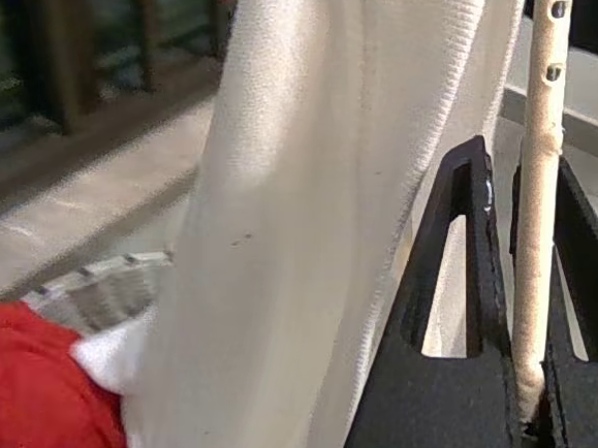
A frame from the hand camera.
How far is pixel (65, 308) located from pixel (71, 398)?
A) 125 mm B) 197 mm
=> A
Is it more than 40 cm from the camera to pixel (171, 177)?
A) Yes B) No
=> A
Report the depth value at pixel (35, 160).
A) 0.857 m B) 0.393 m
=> A
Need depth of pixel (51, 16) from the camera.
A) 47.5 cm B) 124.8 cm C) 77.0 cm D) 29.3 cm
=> C
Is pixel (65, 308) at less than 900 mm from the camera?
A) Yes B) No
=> A
